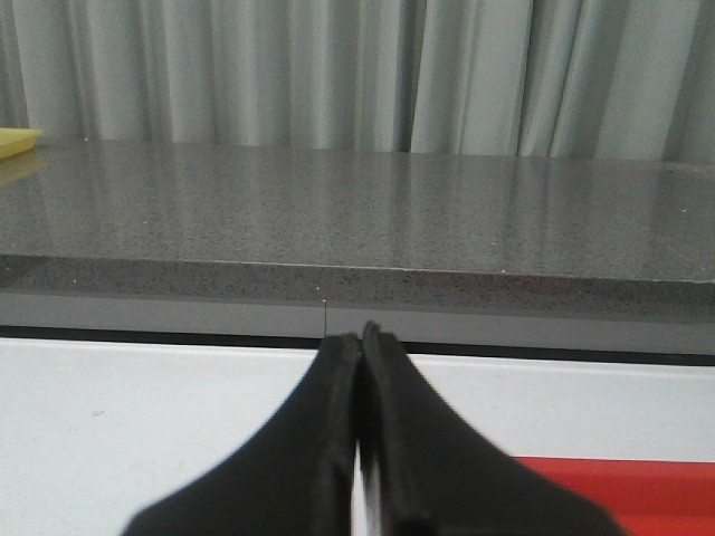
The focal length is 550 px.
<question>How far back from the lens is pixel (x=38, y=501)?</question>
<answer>about 38.3 cm</answer>
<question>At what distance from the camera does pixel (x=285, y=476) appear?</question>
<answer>about 6.8 cm</answer>
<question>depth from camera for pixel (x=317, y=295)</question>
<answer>about 55.6 cm</answer>
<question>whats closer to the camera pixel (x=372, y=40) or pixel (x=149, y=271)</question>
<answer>pixel (x=149, y=271)</answer>
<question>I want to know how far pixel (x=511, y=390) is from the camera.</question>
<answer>about 52.2 cm</answer>
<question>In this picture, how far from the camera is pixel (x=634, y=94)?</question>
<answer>about 112.7 cm</answer>
